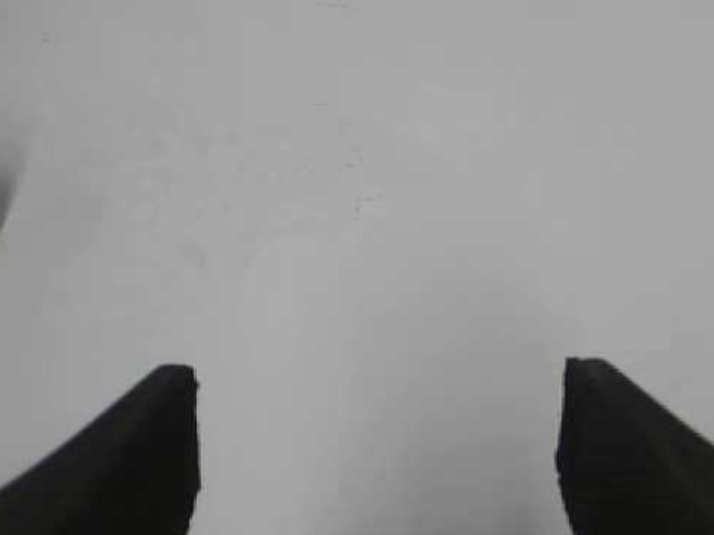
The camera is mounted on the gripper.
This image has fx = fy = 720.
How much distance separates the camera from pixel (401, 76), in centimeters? 51.1 cm
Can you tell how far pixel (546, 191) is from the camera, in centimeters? 44.0 cm
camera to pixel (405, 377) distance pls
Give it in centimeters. 36.9 cm
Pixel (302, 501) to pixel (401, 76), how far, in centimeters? 30.5 cm
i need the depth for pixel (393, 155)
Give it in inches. 18.3 in
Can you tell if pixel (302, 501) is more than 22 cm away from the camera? Yes
